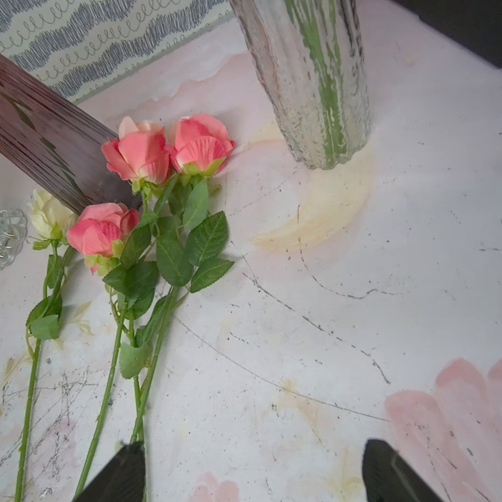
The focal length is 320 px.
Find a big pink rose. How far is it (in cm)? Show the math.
Position in the image: (199, 150)
Opposite edges: (182, 171), (215, 118)
Size in pixels = √((215 - 182)² + (171 - 118)²) = 62 px
Physical size ≈ 6.3 cm
Distance = focal length · physical size / size in pixels = 320 · 6.3 / 62 = 32.5 cm
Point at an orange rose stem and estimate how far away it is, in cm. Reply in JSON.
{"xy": [120, 320], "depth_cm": 32.8}
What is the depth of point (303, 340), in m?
0.269
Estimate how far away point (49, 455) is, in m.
0.342
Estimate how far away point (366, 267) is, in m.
0.265
